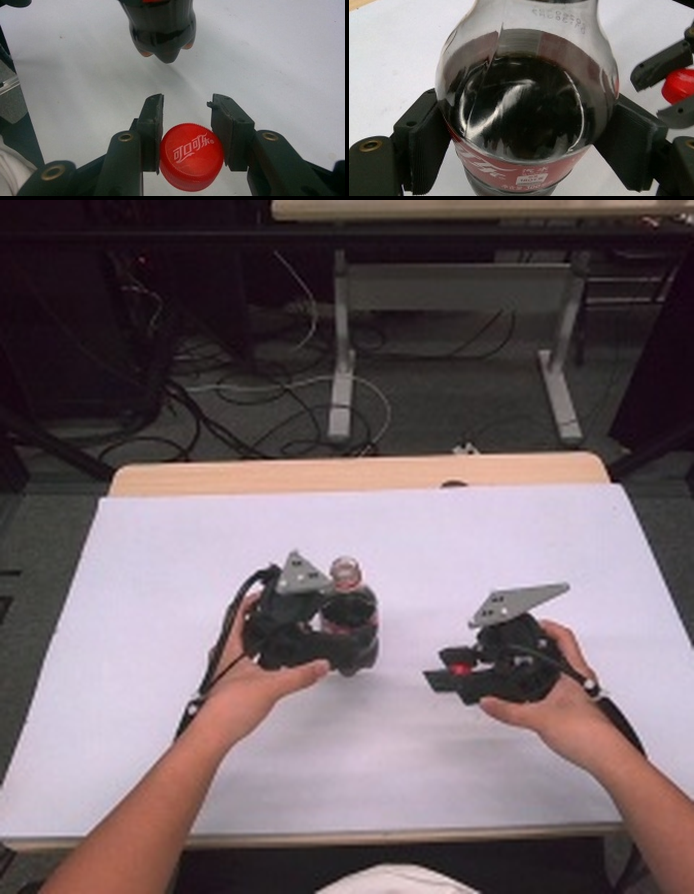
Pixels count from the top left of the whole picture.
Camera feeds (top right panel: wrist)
Along the camera's viewing axis, pixel [533, 33] is 6.4 centimeters out.
Along the camera's viewing axis, pixel [354, 69] is 24.3 centimeters out.
The estimated depth of the small cola bottle located at [527, 103] from the camera is 6.8 centimeters.
As far as I can tell, pixel [460, 123] is 7.3 centimeters from the camera.
Relative to pixel [641, 175], pixel [589, 153] is further back by 14.1 centimeters.
